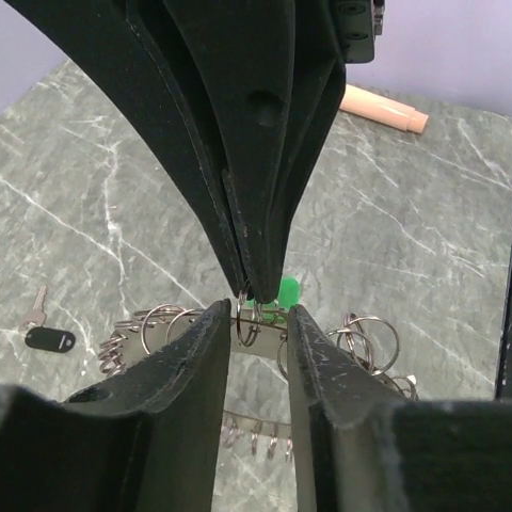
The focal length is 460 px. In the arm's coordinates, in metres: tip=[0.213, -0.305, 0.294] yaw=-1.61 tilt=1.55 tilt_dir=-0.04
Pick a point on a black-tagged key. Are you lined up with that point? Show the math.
Black-tagged key: at (44, 338)
Where the gripper would land, going straight down: (258, 312)
Error right in the picture ≈ -0.229 m
Error up in the picture ≈ 0.135 m, ignoring height (the point only appears below the landing spot because of the viewpoint)
Picture right, in the arm's axes = (cos(yaw), sin(yaw)) = (cos(-1.61), sin(-1.61)) = (-0.039, -0.999)
Picture up, in the arm's axes = (-sin(yaw), cos(yaw)) = (0.999, -0.039)
Move = error right × picture right + error up × picture up = -0.229 × (-0.039, -0.999) + 0.135 × (0.999, -0.039) = (0.144, 0.224) m
Target = tip + move = (0.213, -0.305) + (0.144, 0.224) = (0.357, -0.081) m
Length of the move = √(0.144² + 0.224²) = 0.266 m
Lined up (within 0.02 m)? 0.266 ≥ 0.02, so no
